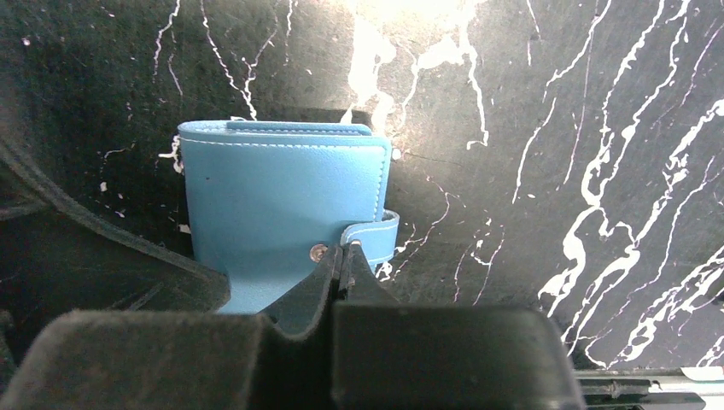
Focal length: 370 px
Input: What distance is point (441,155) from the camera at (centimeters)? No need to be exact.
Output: About 17 cm from the camera.
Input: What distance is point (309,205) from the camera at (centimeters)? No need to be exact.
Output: About 15 cm from the camera.
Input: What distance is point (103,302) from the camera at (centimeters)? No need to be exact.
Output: About 11 cm from the camera.
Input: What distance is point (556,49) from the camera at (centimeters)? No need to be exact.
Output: About 16 cm from the camera.
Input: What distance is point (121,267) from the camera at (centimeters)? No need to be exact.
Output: About 11 cm from the camera.
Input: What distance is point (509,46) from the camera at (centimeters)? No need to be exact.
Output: About 15 cm from the camera.
